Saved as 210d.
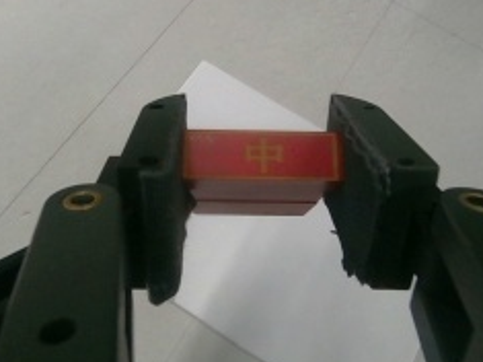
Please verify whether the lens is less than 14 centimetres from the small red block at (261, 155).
yes
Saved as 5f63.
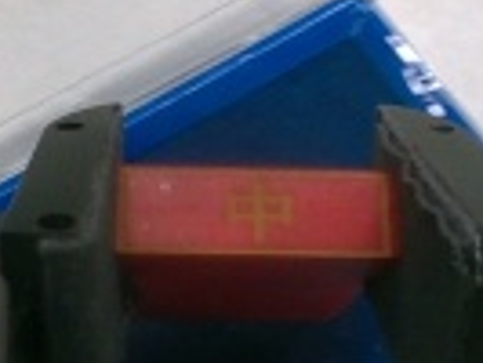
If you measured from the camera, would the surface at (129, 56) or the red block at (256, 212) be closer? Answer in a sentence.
The red block at (256, 212) is nearer.
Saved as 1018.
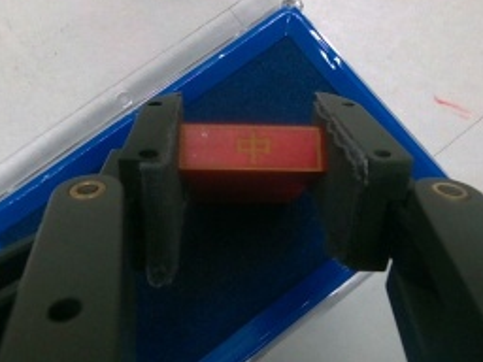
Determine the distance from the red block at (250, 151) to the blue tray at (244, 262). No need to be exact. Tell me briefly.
approx 4 centimetres
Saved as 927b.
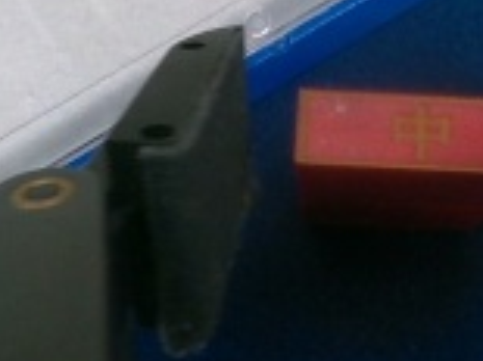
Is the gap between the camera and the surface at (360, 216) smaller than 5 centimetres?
no
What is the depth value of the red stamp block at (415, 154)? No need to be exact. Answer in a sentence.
That's 9 centimetres.
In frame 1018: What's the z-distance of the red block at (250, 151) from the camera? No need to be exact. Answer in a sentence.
I'd estimate 10 centimetres.
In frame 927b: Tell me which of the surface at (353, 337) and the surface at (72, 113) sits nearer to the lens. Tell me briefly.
the surface at (353, 337)
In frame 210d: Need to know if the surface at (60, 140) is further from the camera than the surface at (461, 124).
no
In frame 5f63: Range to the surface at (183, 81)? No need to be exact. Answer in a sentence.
It's roughly 16 centimetres from the lens.
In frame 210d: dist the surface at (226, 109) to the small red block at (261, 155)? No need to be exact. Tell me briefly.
About 12 centimetres, straight-line.
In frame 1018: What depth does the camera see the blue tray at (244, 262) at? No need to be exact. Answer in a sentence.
The depth is 12 centimetres.
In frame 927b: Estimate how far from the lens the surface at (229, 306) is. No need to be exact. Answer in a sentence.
I'd say 13 centimetres.
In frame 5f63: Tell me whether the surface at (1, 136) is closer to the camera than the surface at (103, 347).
no
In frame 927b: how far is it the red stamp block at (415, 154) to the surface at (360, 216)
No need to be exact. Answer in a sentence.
I get 3 centimetres.
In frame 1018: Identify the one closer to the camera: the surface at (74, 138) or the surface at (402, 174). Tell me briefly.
The surface at (402, 174).
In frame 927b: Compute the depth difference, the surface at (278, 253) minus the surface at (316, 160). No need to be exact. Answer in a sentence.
My estimate is 4 centimetres.
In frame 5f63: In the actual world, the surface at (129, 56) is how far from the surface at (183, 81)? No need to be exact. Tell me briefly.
Roughly 3 centimetres in a straight line.
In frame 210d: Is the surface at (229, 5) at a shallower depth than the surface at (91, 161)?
no
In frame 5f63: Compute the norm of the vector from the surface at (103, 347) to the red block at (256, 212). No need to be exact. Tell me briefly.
Roughly 3 centimetres in a straight line.
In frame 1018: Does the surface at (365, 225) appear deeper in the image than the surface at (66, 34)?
no
